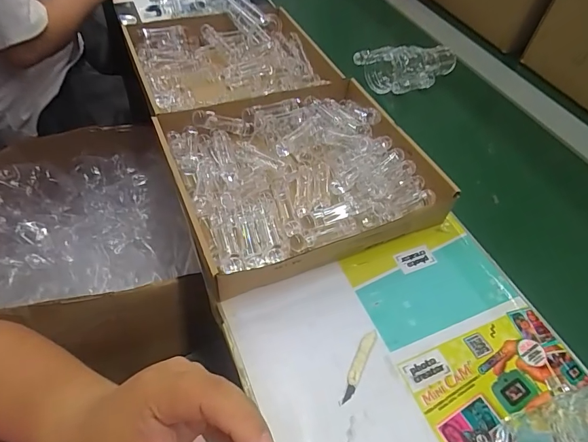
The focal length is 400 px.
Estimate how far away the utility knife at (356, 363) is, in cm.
39.9
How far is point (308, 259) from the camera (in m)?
0.50
